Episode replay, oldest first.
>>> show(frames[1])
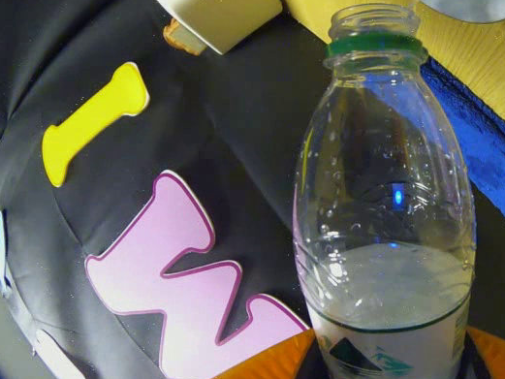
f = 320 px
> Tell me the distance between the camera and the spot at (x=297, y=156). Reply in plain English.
Approximately 46.2 centimetres.
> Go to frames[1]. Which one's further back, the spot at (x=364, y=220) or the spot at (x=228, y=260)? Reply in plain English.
The spot at (x=228, y=260) is farther.
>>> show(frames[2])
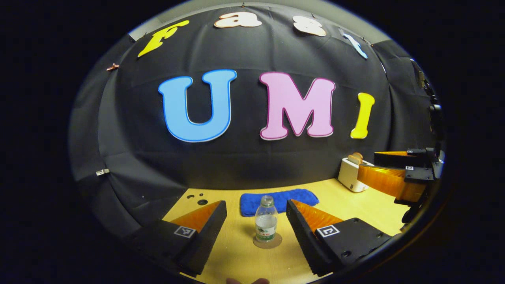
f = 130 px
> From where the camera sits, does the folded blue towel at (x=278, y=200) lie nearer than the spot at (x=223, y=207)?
nope
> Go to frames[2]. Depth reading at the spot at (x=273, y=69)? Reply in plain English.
Depth: 42.7 centimetres.
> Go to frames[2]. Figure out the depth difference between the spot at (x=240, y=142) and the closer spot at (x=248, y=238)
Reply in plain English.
The spot at (x=240, y=142) is farther by 19.1 centimetres.
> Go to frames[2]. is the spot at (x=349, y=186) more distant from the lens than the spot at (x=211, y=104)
yep
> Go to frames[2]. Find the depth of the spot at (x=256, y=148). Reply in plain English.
About 53.7 centimetres from the camera.
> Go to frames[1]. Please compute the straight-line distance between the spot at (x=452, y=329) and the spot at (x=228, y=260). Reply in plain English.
approx 39.2 centimetres
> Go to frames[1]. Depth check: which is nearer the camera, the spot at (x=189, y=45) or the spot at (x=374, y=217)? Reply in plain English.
The spot at (x=374, y=217), by the look of it.
